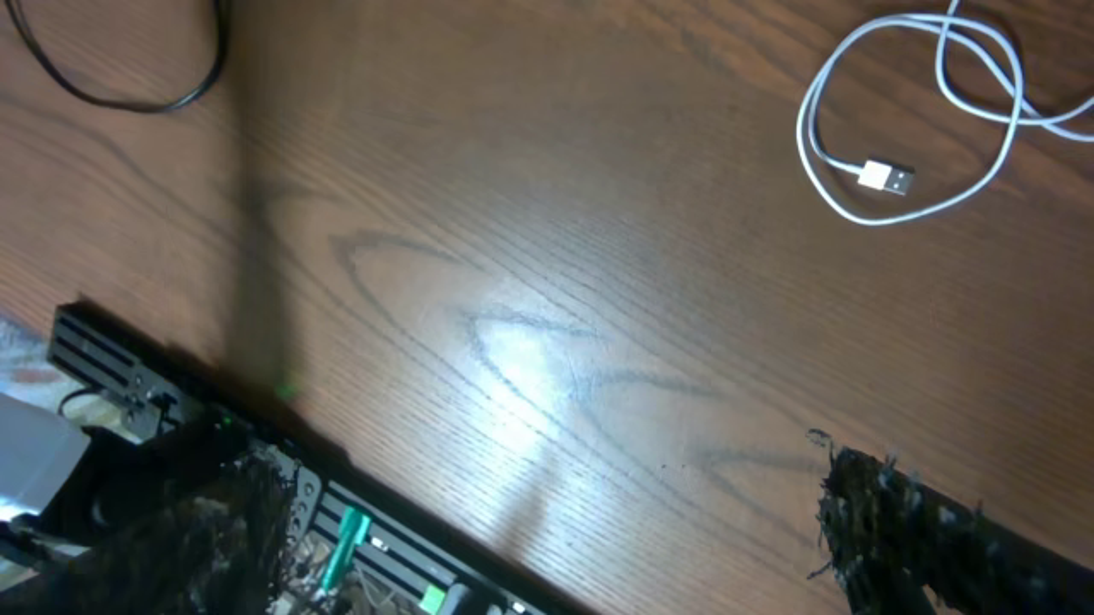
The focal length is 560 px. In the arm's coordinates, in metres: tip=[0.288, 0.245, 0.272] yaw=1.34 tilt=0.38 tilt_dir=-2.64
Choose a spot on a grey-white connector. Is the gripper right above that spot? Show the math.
Grey-white connector: at (886, 178)
Spot straight below the gripper: (656, 297)
Error right in the image: about 0.127 m
Error up in the image: about 0.075 m
Image right, in the arm's axes = (cos(yaw), sin(yaw)) = (cos(1.34), sin(1.34)) = (0.229, 0.973)
Image up, in the arm's axes = (-sin(yaw), cos(yaw)) = (-0.973, 0.229)
Move = error right * image right + error up * image up = 0.127 * (0.229, 0.973) + 0.075 * (-0.973, 0.229) = (-0.044, 0.141) m
New position = tip + move = (0.288, 0.245) + (-0.044, 0.141) = (0.244, 0.386) m
Length of the move = sqrt((-0.044)^2 + 0.141^2) = 0.148 m
Lined up (within 0.02 m)? 0.148 >= 0.02, so no
